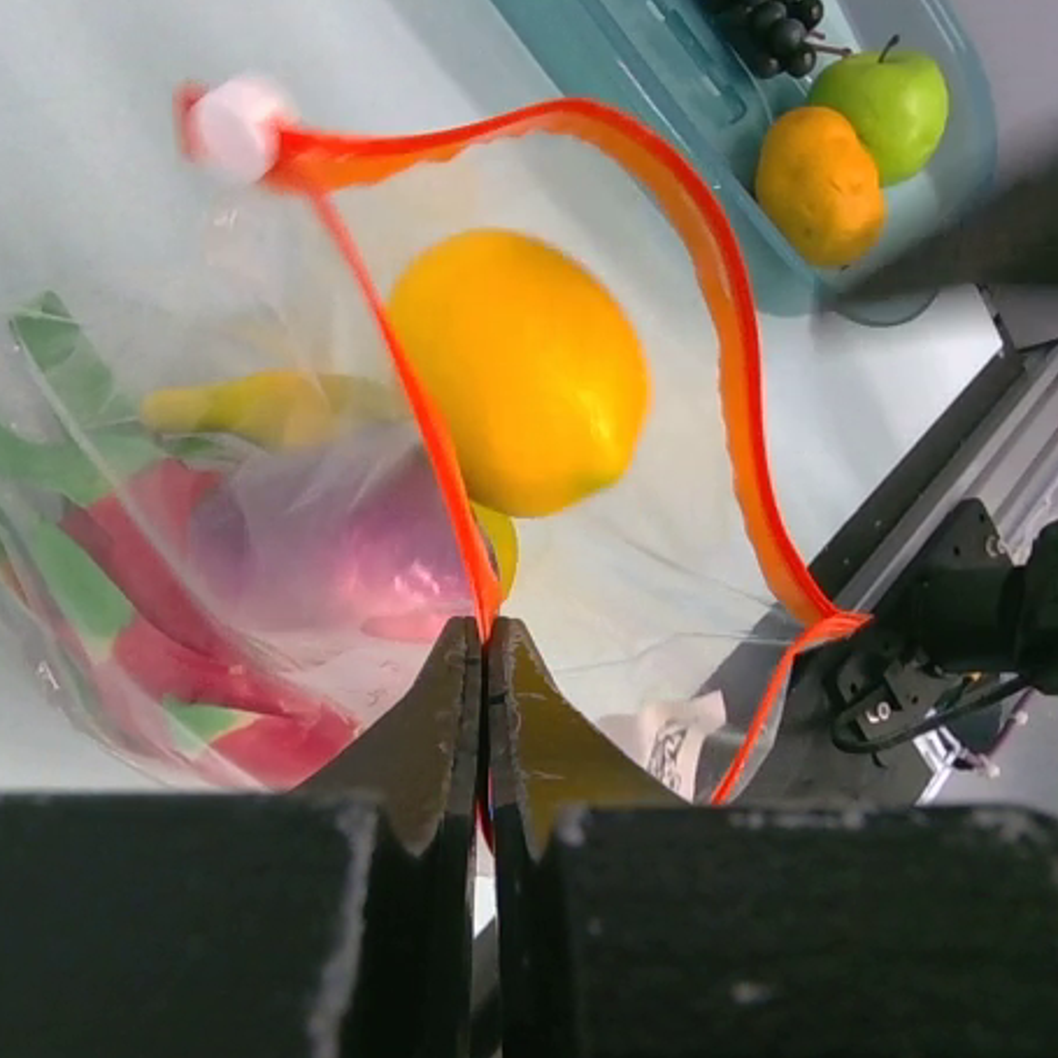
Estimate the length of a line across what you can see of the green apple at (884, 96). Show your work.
Actual size ≈ 7.4 cm
Opposite edges: (849, 57), (935, 151)
Size in pixels = √((935 - 849)² + (151 - 57)²) = 127 px
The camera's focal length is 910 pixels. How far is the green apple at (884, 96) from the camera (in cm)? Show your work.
Distance = focal length × actual size / size in pixels = 910 × 7.4 / 127 = 53.0 cm
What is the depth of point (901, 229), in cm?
55.2
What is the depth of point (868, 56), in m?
0.525
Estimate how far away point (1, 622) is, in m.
0.306
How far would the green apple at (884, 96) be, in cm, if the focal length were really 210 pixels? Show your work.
Distance = focal length × actual size / size in pixels = 210 × 7.4 / 127 = 12.2 cm
